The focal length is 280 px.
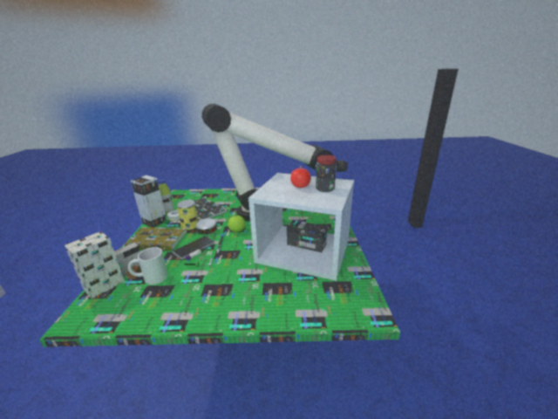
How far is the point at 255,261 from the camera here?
3.182 feet

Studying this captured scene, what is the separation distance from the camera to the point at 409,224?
2.456 meters

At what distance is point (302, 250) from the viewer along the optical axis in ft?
3.288

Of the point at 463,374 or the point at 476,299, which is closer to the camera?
the point at 463,374

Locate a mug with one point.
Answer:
(151, 267)

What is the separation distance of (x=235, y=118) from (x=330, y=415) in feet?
4.013

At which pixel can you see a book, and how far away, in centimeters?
(207, 209), 134.0 centimeters

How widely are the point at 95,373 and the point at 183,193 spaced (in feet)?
3.103

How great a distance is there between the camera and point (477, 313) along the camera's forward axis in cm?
155.7

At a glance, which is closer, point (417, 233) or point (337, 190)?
point (337, 190)

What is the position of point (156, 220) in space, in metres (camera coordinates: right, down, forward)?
(-0.533, 0.047, 1.219)

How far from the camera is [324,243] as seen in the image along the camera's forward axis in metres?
1.002

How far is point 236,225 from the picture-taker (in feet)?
3.698

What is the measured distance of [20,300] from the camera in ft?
5.735

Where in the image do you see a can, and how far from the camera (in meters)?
(206, 226), 1.142 meters

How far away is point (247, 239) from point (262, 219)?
0.191 metres

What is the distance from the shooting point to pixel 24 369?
4.373ft

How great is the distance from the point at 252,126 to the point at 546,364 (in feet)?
5.549

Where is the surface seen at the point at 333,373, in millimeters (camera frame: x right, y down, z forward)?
(248, 744, 1276)

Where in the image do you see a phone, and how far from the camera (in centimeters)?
(193, 247), 105.5 centimeters

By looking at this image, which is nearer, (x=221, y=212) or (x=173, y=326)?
(x=173, y=326)
